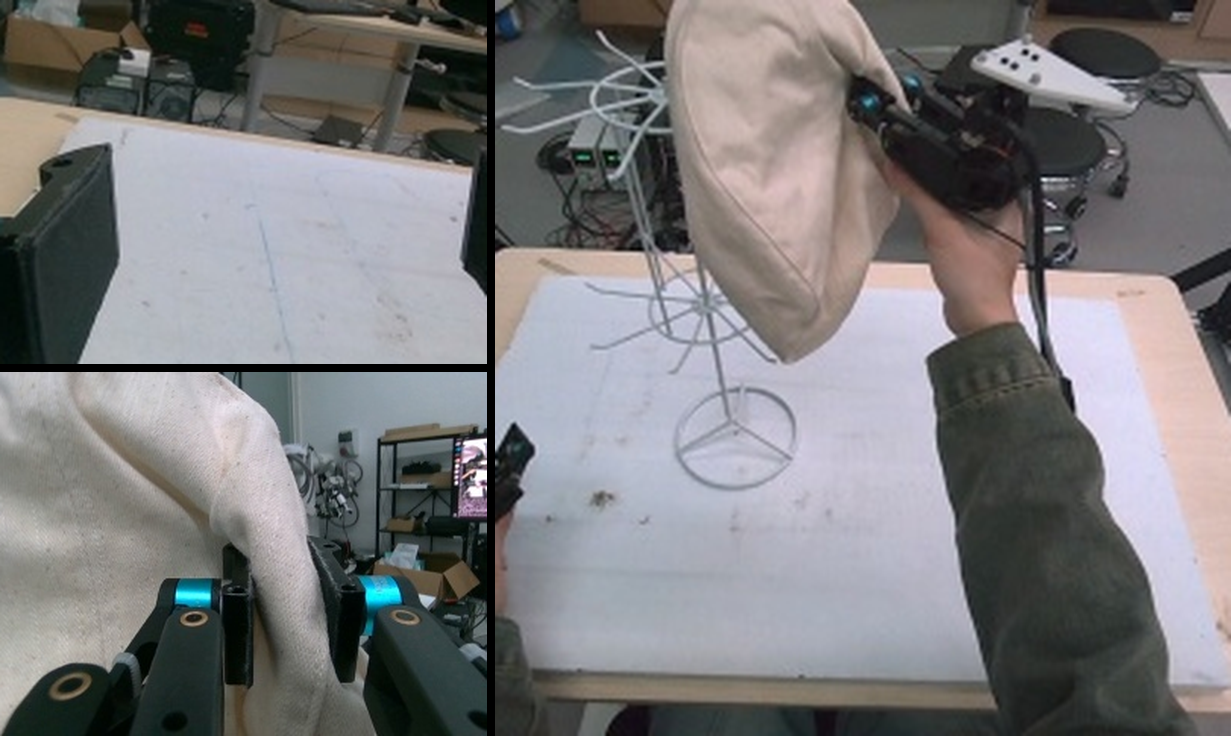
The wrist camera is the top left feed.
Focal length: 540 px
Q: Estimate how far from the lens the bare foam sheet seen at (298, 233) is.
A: About 33.1 cm.
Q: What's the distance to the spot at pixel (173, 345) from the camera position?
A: About 22.6 cm.
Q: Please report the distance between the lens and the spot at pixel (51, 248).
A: About 7.4 cm.
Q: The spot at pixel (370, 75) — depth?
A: About 209.8 cm.
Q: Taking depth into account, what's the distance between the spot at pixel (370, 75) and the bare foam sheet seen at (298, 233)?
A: About 188.0 cm.
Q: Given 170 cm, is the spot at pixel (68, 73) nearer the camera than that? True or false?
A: False.
